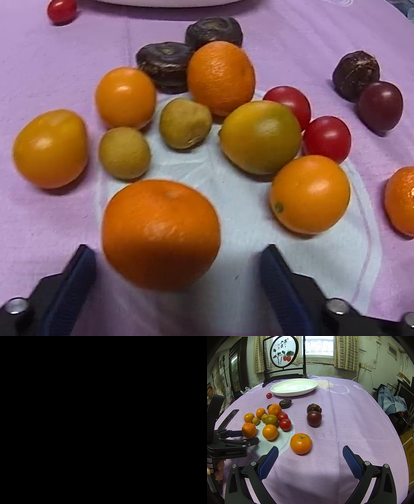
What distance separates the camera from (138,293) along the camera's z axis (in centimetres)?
10.9

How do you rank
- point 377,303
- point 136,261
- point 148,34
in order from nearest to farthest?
point 136,261, point 377,303, point 148,34

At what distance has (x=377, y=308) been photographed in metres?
0.119

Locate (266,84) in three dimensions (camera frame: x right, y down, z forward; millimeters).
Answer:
(44, -60, 198)

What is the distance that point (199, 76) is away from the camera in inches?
5.92

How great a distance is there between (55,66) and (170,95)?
0.093m

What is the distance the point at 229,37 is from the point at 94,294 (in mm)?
184

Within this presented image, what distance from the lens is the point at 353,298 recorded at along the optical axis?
121 millimetres

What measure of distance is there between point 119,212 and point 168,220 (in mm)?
17

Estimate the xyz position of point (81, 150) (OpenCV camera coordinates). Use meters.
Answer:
(-0.058, -0.008, 0.123)

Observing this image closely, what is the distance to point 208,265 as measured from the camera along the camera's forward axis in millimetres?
102

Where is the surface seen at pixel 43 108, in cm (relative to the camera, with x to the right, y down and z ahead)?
(-10.3, -4.0, 15.7)

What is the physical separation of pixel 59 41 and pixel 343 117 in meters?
0.235

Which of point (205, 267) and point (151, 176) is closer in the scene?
point (205, 267)

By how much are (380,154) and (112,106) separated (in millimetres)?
182

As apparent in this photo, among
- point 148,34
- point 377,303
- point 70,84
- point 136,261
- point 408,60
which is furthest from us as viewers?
point 408,60

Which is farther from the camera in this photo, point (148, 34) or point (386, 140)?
point (148, 34)

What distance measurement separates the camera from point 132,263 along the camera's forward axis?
0.090m

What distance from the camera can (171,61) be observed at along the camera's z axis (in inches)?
6.58

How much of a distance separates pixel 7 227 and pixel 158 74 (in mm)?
123

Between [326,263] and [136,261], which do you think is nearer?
[136,261]

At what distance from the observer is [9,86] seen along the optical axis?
0.164 metres

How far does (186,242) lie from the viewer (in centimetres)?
9.3
